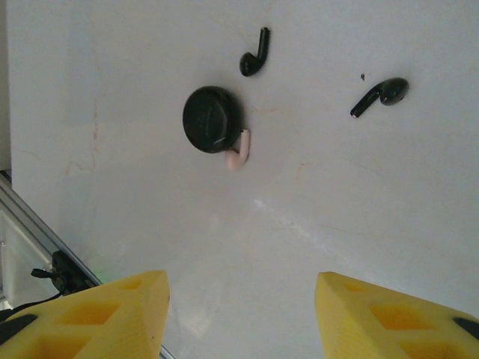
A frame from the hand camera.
**Question:** What's the tool-frame vertical offset between the gripper's line and the round black disc at 213,120? In cm, please. Answer in JSON. Positive means up.
**Answer:** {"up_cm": 1.6}

**Question:** Estimate the left/right move needed to align the gripper with the round black disc at 213,120. In cm, please. Answer in JSON. Count right as positive.
**Answer:** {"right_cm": -2.0}

**Question:** what is distance of the round black disc at 213,120 to the camera
In cm, please. Answer in JSON.
**Answer:** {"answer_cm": 20.8}

